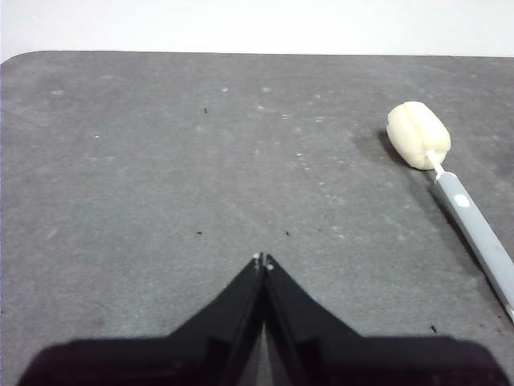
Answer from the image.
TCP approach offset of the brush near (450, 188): 20.4 cm
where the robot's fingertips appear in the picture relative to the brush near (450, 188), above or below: below
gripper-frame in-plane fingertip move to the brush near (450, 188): right 16.6 cm, down 4.0 cm
